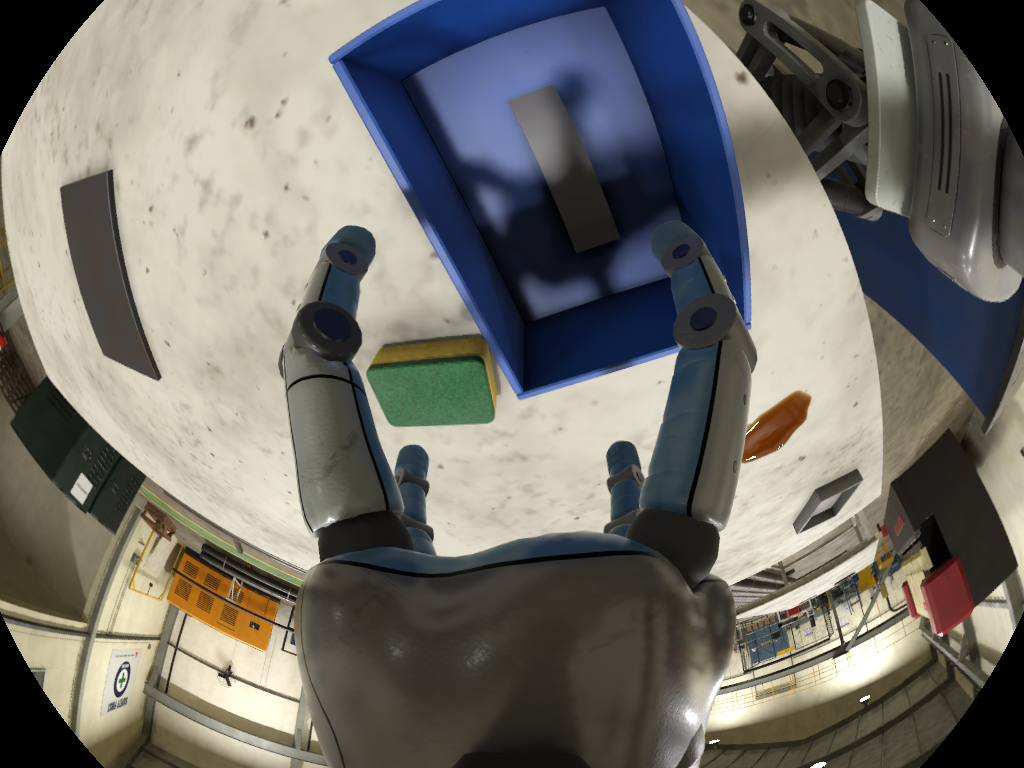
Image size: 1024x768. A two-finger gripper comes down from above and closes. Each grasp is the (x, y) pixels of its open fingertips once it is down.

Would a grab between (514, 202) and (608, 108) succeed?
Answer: No

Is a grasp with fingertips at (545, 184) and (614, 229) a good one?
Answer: No

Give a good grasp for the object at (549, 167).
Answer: [[541, 220], [620, 195]]

